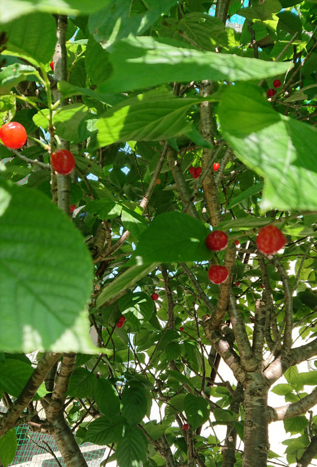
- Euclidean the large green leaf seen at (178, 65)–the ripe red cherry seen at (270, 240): 12 centimetres
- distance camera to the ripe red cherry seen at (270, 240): 32 centimetres
